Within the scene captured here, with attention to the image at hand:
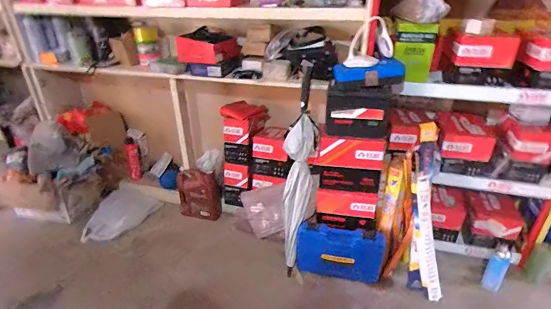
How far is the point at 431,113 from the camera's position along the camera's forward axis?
1612mm

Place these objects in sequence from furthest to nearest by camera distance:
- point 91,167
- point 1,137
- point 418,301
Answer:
point 1,137
point 91,167
point 418,301

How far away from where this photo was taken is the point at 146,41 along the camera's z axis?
1904mm

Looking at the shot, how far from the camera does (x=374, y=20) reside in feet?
4.045

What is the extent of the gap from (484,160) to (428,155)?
0.299 metres

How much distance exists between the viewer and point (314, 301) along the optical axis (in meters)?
1.451

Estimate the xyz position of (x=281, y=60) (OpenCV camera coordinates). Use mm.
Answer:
(30, -453, 1581)

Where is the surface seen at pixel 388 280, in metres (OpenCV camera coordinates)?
(0.532, 0.592, 1.528)

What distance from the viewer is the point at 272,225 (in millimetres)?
1741

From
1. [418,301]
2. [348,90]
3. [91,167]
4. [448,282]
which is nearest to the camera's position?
[348,90]

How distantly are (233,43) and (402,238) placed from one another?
1.212m

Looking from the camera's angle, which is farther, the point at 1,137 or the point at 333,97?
the point at 1,137

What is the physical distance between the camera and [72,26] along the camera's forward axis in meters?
1.848

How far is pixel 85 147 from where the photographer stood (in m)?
2.261

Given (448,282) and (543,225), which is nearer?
(543,225)

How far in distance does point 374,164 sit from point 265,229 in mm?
702

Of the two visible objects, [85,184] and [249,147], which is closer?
[249,147]

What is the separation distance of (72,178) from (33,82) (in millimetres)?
657

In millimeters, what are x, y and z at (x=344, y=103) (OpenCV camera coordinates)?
(275, -200, 1294)

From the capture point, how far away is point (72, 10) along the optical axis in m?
2.212

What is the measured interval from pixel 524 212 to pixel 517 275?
30.7 centimetres

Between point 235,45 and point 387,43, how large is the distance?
0.726 metres

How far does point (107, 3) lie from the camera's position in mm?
1966
